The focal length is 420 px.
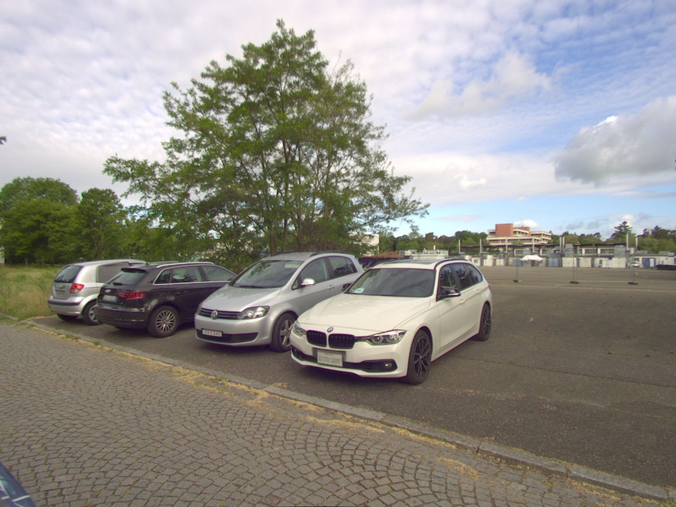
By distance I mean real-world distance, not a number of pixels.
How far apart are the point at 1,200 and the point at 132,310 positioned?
91.3 m

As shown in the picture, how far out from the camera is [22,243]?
6344 centimetres

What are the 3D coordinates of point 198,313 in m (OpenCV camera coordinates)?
(-2.34, 0.98, 6.99)

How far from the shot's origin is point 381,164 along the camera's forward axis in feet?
72.0

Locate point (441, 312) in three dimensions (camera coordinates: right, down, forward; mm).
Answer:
(1364, 756, 5646)

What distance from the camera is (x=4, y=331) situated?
28.7 feet

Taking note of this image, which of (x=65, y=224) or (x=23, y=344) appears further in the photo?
(x=65, y=224)

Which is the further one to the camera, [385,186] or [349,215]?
[385,186]

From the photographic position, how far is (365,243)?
17.9m

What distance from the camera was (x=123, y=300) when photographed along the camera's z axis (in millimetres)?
7759

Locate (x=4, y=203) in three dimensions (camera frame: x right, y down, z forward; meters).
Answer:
(-62.99, -9.21, 76.96)

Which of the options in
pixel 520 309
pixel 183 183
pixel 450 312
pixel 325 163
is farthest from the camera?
pixel 325 163

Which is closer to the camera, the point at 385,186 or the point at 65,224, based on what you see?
the point at 385,186

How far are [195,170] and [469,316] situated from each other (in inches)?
484

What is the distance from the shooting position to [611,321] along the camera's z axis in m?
8.95

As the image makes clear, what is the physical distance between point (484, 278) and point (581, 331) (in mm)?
2021

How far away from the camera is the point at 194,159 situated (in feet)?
48.6

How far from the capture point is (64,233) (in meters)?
64.0

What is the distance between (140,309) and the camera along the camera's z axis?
781 cm

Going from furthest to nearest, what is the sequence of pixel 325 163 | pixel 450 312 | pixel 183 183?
1. pixel 325 163
2. pixel 183 183
3. pixel 450 312

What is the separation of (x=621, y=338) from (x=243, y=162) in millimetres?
13426

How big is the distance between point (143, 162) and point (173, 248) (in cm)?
306

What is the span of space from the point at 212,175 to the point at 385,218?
8.67 metres
